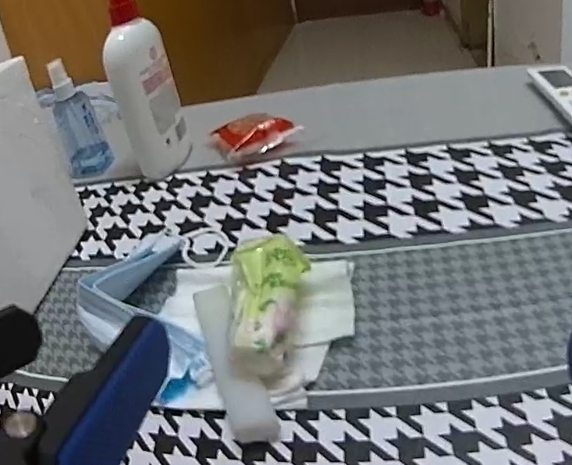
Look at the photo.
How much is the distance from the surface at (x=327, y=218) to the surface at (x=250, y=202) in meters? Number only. 0.071
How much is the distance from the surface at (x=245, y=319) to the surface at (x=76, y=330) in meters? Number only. 0.149
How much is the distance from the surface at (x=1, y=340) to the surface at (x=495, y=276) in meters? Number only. 0.249
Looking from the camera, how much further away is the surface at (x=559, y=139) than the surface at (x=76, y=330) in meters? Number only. 0.047
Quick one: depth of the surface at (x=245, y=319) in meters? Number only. 0.232
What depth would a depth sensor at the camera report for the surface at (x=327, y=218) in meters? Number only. 0.341
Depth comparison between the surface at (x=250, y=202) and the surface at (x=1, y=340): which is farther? surface at (x=250, y=202)
